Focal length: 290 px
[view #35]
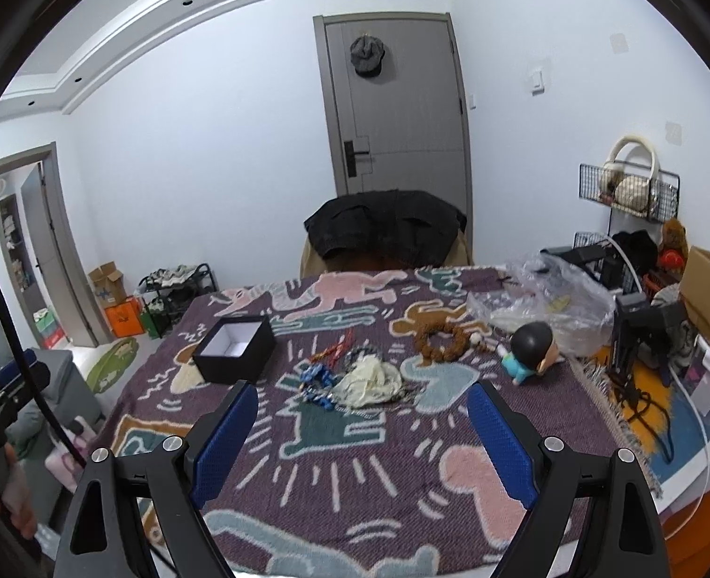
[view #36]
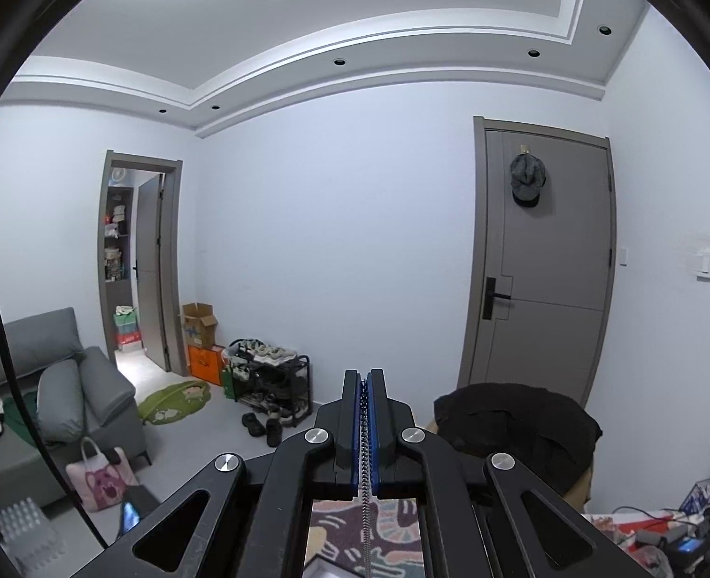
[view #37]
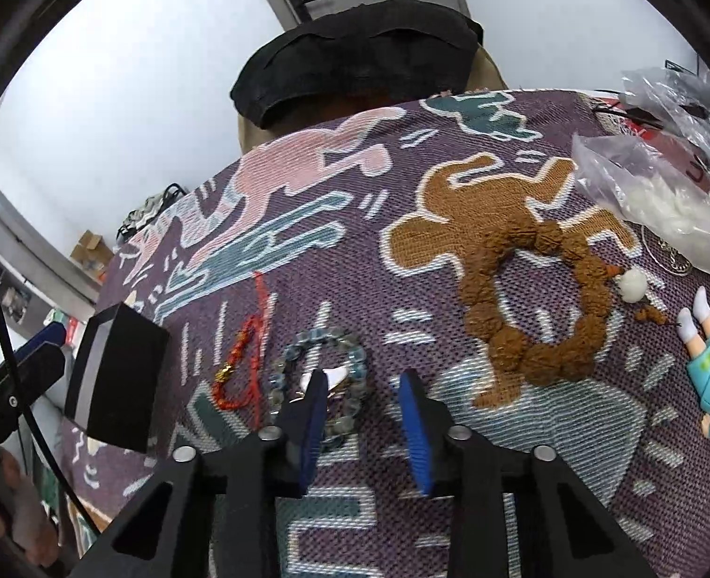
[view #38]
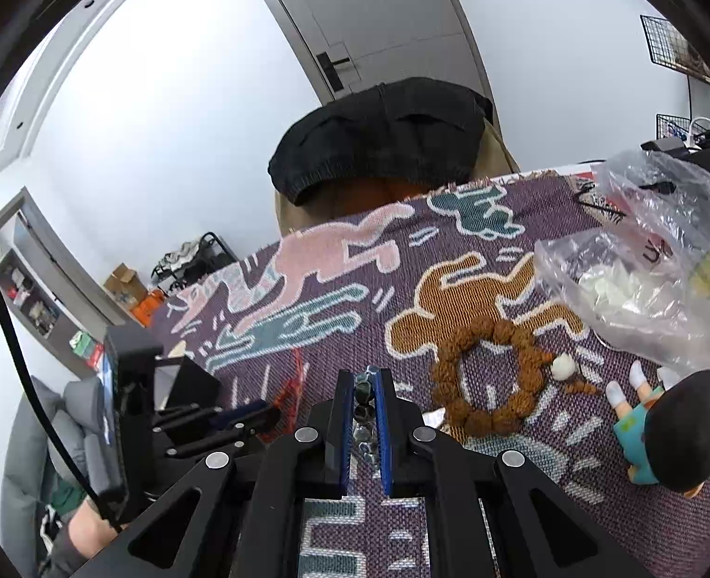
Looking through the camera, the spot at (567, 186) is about twenty-eight centimetres away.
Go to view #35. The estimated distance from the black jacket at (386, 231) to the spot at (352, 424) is sixty-five centimetres.
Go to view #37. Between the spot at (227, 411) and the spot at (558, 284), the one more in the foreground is the spot at (558, 284).
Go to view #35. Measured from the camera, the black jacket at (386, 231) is eighty-seven centimetres away.
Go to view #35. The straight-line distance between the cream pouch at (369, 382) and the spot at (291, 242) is one hundred sixty-nine centimetres.
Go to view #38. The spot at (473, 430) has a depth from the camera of sixteen centimetres.
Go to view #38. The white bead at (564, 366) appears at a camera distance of fifteen centimetres.
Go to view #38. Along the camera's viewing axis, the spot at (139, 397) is twelve centimetres out.
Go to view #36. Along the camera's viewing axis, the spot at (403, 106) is one hundred fifty-five centimetres out.
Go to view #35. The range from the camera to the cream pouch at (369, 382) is thirty-seven centimetres.
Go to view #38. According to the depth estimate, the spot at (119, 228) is one hundred seventy-one centimetres from the camera.
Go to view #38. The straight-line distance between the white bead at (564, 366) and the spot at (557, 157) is one hundred fourteen centimetres.
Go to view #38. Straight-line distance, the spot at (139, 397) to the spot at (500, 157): sixty-three centimetres.
